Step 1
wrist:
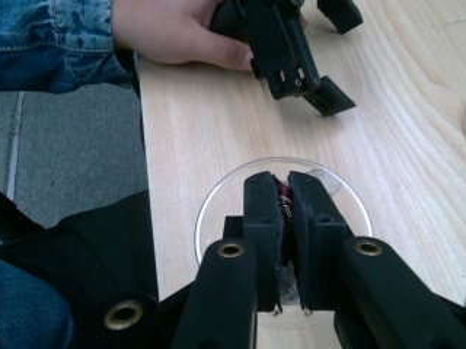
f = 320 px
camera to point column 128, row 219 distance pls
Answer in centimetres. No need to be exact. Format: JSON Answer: {"answer_cm": 33}
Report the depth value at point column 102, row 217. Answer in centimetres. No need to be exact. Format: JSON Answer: {"answer_cm": 34}
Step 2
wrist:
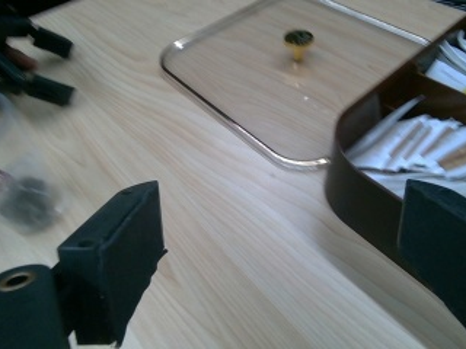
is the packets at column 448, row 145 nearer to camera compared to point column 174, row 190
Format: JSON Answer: {"answer": true}
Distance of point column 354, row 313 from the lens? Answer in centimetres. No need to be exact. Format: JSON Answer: {"answer_cm": 20}
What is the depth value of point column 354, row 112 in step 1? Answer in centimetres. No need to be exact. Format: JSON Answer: {"answer_cm": 25}
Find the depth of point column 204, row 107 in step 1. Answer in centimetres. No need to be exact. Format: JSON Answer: {"answer_cm": 27}
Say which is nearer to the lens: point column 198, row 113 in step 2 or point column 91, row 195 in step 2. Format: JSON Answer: {"answer": "point column 91, row 195 in step 2"}
